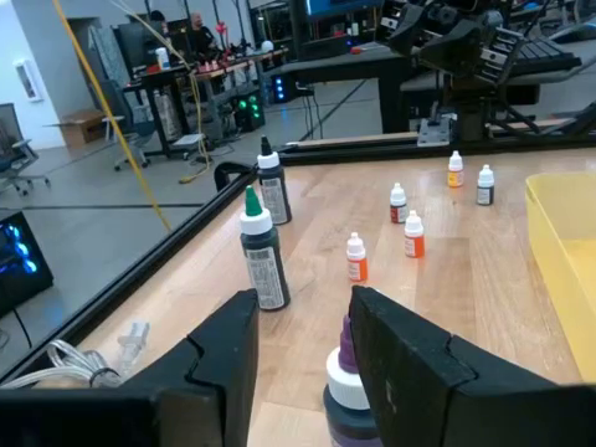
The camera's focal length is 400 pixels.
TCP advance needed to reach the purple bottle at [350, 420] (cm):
6.7
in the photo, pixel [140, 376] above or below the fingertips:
below
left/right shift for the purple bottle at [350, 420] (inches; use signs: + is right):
1.4
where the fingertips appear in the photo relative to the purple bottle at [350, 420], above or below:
above
